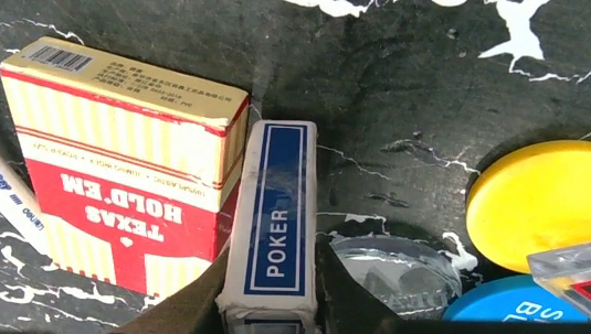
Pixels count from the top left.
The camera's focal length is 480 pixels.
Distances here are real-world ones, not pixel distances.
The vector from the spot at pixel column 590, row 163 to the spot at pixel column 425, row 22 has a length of 5.8 cm.
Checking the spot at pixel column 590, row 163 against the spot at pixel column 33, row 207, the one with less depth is the spot at pixel column 590, row 163.
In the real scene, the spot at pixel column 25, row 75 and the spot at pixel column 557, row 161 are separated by 14.4 cm, point to point.
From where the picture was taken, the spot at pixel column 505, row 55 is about 11.9 cm away.
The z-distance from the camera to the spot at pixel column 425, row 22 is 11.8 cm.
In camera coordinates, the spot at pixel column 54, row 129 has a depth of 14.0 cm.
